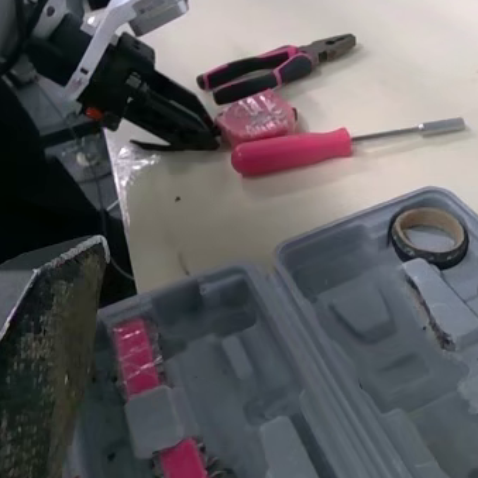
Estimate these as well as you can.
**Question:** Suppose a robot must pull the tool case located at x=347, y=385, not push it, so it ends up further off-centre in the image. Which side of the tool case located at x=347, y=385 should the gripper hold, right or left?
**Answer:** Right.

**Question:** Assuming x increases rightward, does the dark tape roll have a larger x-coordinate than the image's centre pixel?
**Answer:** Yes.

